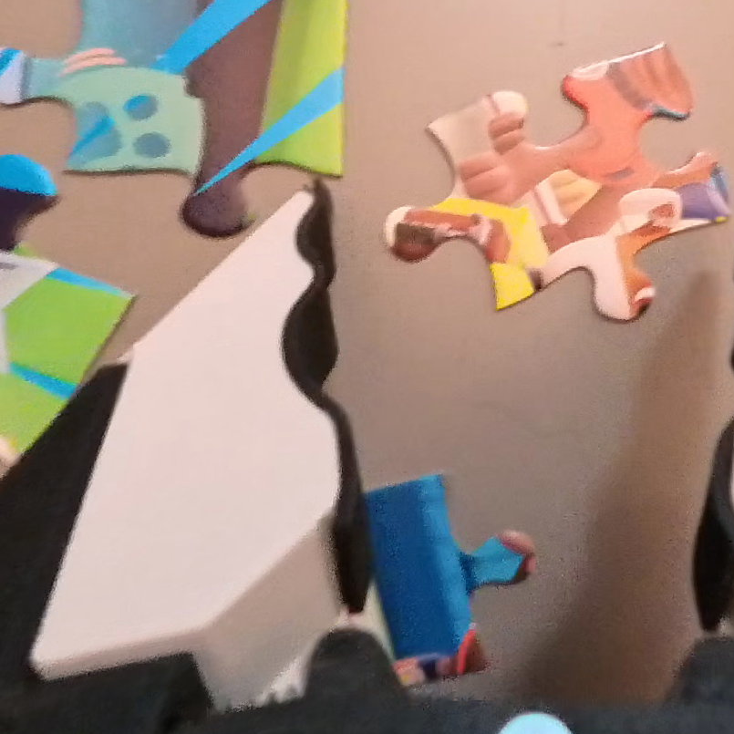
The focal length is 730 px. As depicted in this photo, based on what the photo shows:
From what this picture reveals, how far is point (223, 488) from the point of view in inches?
3.22

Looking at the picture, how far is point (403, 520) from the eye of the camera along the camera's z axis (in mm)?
171

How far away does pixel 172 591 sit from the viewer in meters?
0.074

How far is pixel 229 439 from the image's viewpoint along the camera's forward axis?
0.086 metres

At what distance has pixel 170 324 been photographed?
10.4 centimetres

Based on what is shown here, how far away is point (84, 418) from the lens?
9.3 cm

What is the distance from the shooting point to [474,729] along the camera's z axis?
5.6 centimetres

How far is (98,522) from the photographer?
0.081 m

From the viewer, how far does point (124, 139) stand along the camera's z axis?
0.555 ft

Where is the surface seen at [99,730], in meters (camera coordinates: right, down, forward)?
(-0.018, 0.026, 0.066)
